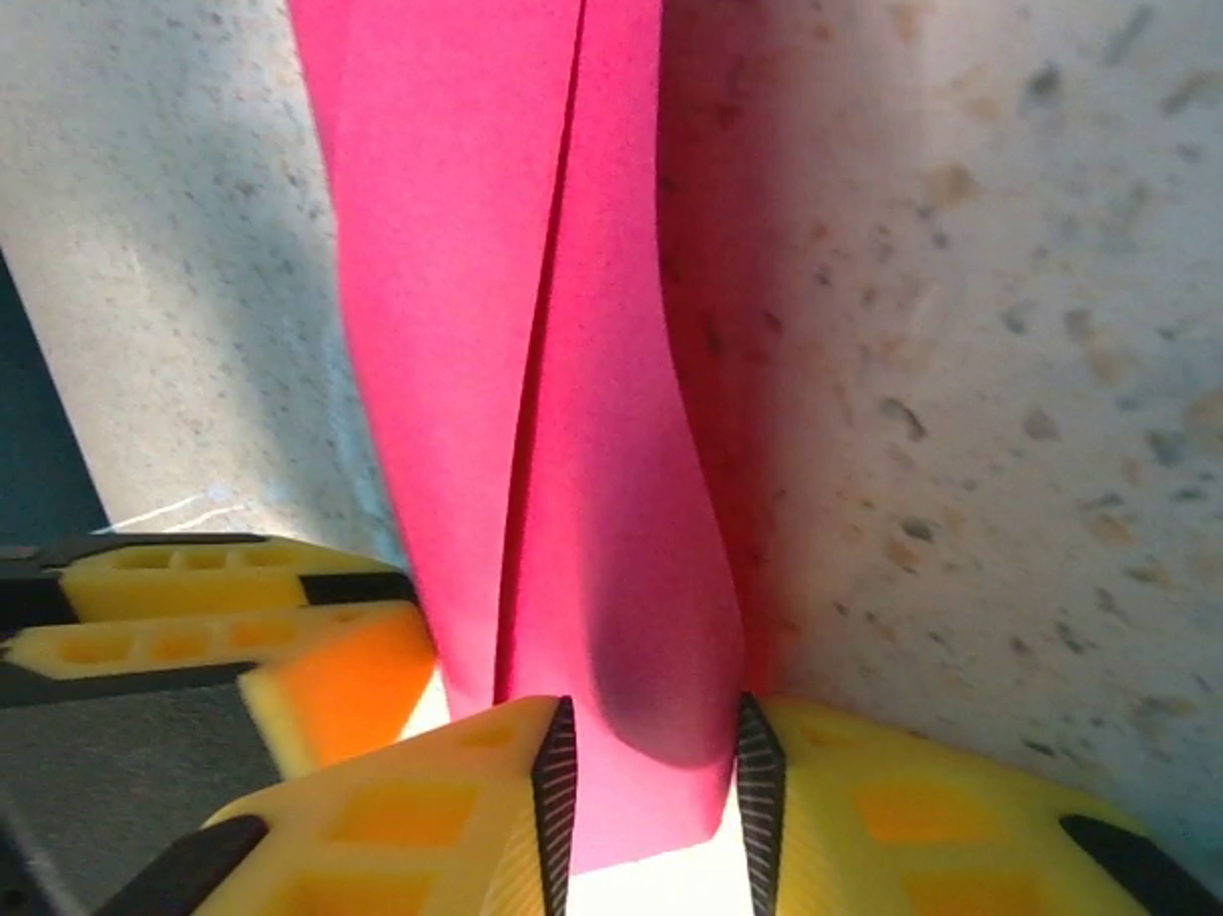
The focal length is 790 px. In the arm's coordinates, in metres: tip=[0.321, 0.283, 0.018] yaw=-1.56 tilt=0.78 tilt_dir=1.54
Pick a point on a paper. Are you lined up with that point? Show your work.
Paper: at (484, 101)
Where the gripper would land, going straight down: (677, 718)
Gap right in the image ≈ -0.026 m
Gap up in the image ≈ 0.068 m
Image right, in the arm's axes = (cos(yaw), sin(yaw)) = (cos(-1.56), sin(-1.56)) = (0.011, -1.000)
Image up, in the arm's axes = (-sin(yaw), cos(yaw)) = (1.000, 0.011)
Move = gap right × image right + gap up × image up = -0.026 × (0.011, -1.000) + 0.068 × (1.000, 0.011) = (0.068, 0.027) m
New position = tip + move = (0.321, 0.283) + (0.068, 0.027) = (0.389, 0.310) m
Distance to move = √(0.068² + 0.027²) = 0.073 m
Lined up (within 0.02 m)? 0.073 ≥ 0.02, so no
